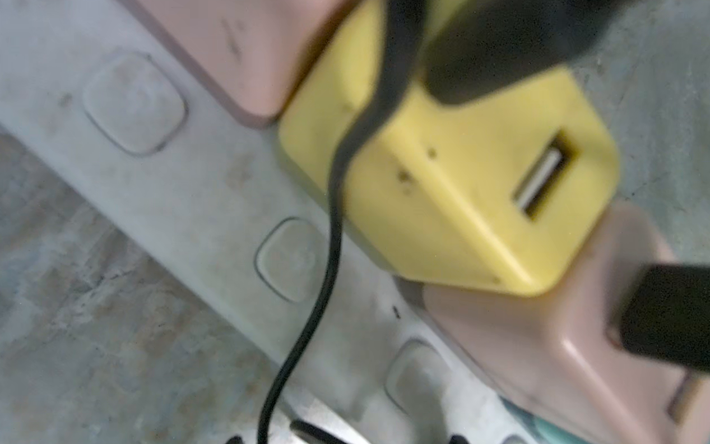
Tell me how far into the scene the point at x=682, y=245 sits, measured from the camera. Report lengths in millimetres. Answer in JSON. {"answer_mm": 181}
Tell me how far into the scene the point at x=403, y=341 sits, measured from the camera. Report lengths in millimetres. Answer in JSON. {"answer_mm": 91}
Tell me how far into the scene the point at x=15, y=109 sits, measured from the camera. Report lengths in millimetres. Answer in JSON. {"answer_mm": 68}
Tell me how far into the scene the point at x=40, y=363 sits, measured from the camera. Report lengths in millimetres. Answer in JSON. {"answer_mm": 89}
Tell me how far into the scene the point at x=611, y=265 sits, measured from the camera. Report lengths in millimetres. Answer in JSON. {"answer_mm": 53}
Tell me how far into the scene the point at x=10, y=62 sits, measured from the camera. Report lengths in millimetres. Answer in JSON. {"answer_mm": 68}
